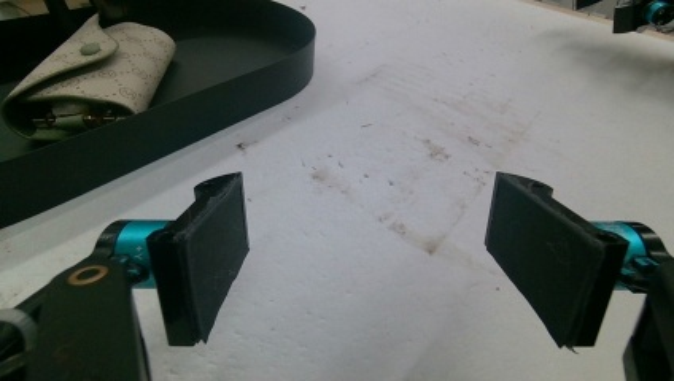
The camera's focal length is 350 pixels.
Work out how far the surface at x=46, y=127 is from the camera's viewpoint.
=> ~18.6 cm
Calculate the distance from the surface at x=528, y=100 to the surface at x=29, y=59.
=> ~37.6 cm
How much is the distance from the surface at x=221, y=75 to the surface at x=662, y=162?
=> ~31.3 cm
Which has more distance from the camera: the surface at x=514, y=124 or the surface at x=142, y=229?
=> the surface at x=514, y=124
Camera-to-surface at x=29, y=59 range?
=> ~23.8 cm
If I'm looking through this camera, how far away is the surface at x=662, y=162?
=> ~22.9 cm
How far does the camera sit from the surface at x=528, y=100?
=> ~28.2 cm
